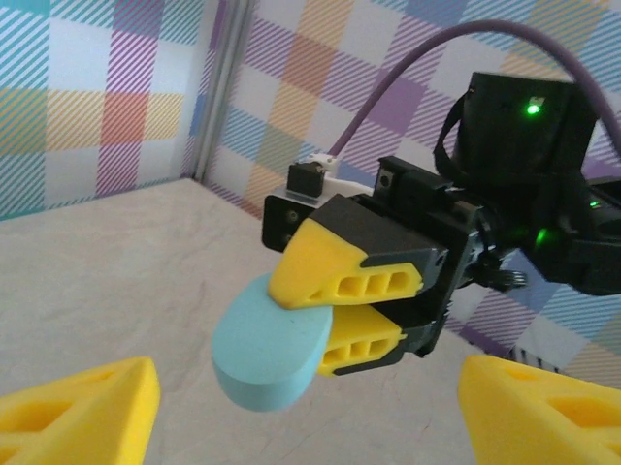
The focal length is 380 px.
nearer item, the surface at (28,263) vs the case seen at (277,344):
the case seen at (277,344)
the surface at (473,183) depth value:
9.4 in
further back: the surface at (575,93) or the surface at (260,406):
the surface at (575,93)
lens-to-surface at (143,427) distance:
3.5 in
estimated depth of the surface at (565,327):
25.6 in
